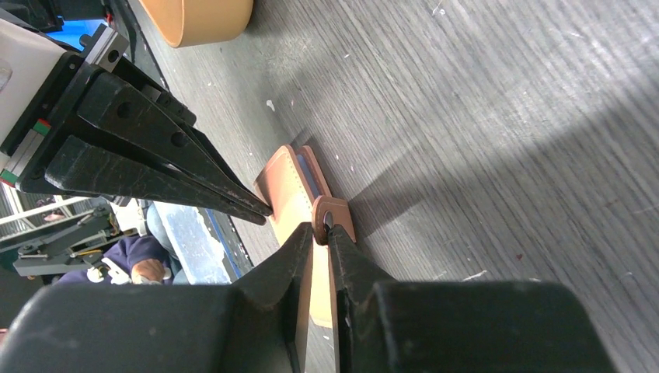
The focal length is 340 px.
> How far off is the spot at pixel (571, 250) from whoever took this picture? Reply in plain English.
I'd say 3.9 inches.
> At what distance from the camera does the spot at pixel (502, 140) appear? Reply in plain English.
I'd estimate 4.1 inches.
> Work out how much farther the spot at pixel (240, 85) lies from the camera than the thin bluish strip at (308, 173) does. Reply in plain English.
2.0 inches farther.
